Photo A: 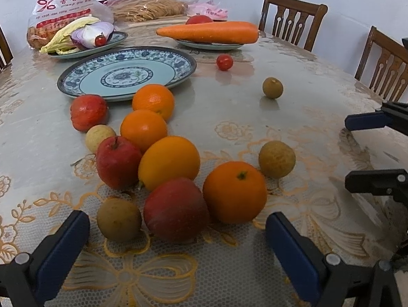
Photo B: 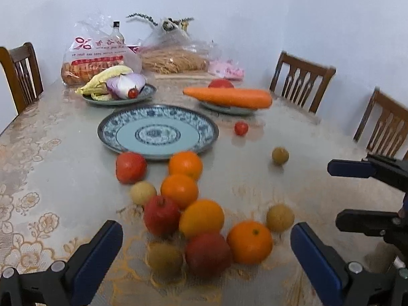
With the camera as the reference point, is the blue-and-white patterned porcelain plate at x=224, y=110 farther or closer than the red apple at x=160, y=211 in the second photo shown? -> farther
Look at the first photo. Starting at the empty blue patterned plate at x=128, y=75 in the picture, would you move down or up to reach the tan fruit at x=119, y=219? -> down
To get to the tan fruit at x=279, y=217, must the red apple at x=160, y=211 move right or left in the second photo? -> right
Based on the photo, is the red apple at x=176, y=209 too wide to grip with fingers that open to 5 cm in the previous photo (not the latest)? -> No.
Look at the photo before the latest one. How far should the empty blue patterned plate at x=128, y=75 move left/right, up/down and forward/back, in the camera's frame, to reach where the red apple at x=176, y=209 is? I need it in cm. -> 6.3 to the right / 12.4 down / 16.6 back
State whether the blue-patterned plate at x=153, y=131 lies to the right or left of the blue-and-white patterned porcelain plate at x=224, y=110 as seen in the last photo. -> left
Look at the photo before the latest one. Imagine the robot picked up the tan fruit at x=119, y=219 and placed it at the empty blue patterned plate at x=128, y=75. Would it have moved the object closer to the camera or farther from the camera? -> farther
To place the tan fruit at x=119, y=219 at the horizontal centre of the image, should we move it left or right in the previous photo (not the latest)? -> right
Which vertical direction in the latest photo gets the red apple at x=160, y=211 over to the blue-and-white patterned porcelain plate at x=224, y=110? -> up
